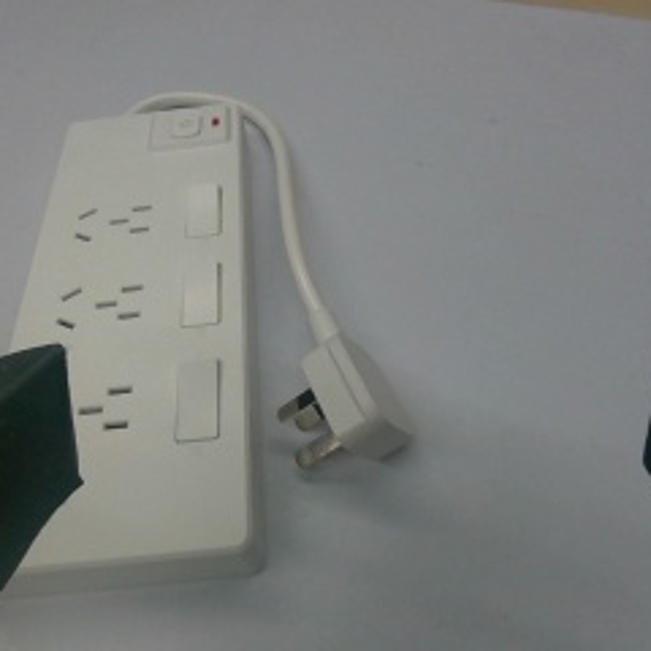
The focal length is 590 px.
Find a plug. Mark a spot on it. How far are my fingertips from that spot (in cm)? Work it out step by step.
Where the fingertips would meet: pixel (349, 359), depth ≈ 11.2 cm
Plug: pixel (348, 400), depth ≈ 17.8 cm
Forward = object depth - fingertip depth = 17.8 - 11.2 = 6.6 cm
Right of the fingertips ≈ 0.5 cm
Down from the fingertips ≈ 1.6 cm
Total distance = sqrt(forward^2 + right^2 + down^2) = sqrt(6.6^2 + 0.5^2 + 1.6^2) = 6.8 cm
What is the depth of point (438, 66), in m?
0.334
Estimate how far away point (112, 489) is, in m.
0.176
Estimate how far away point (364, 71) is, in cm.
33.6
